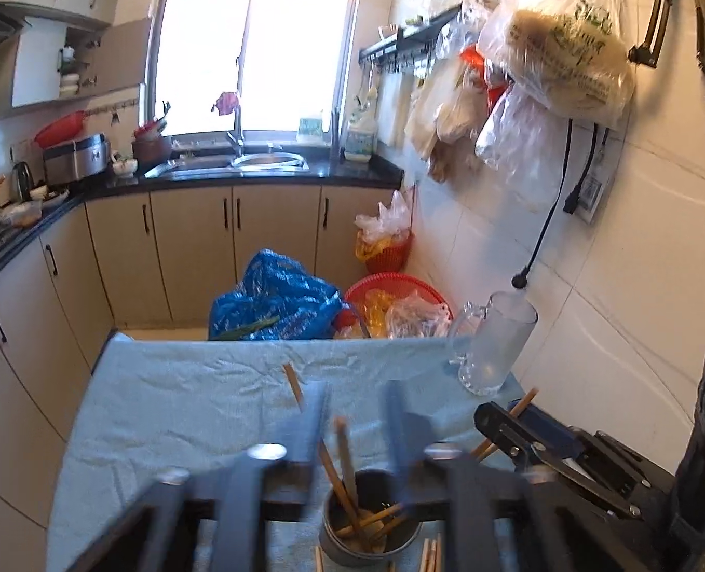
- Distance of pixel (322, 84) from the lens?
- 155.2 cm
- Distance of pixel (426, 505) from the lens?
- 6.0 cm
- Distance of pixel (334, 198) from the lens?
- 129.7 cm
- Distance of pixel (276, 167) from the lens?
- 130.2 cm
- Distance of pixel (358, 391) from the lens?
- 43.7 cm
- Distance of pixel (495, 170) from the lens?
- 54.3 cm
